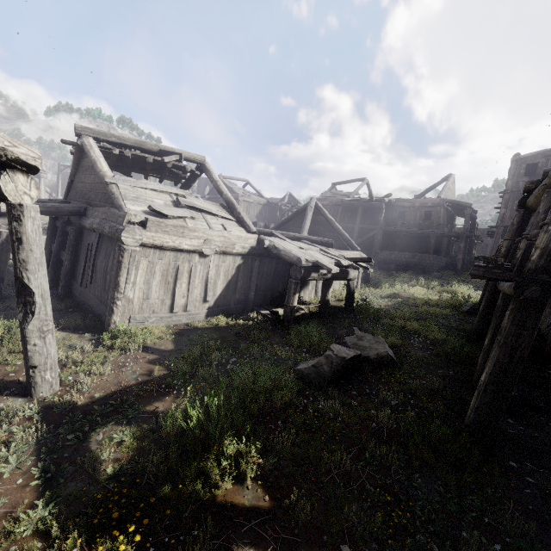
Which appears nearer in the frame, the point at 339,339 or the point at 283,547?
the point at 283,547

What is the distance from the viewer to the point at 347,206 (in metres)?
29.4

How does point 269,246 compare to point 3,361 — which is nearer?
point 3,361

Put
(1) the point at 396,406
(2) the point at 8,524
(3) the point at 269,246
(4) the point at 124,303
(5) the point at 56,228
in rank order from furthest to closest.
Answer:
(5) the point at 56,228
(3) the point at 269,246
(4) the point at 124,303
(1) the point at 396,406
(2) the point at 8,524

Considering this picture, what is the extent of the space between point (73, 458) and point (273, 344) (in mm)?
5361

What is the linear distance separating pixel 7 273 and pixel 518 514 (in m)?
18.0

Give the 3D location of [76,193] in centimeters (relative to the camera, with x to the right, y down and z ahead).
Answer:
(-853, -352, 1180)

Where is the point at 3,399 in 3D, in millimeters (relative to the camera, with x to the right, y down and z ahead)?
(-4582, 2078, 4633)

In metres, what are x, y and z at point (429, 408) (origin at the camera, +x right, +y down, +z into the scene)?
(3.18, 2.75, 5.70)

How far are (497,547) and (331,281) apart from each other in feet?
29.4

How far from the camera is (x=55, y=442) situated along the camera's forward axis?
13.2 ft

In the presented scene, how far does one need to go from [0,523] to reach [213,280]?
24.4 ft

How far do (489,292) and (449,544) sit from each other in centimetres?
908

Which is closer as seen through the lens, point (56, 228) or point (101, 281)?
point (101, 281)

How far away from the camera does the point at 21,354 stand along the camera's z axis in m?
6.19

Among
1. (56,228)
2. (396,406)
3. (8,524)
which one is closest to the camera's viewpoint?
(8,524)

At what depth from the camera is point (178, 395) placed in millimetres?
5441

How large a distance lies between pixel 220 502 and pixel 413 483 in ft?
8.99

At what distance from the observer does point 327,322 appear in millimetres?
11000

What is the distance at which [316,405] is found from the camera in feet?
17.8

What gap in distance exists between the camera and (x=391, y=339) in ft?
30.6

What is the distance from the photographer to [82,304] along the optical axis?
31.6 ft

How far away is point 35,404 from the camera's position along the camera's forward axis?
4.57 meters
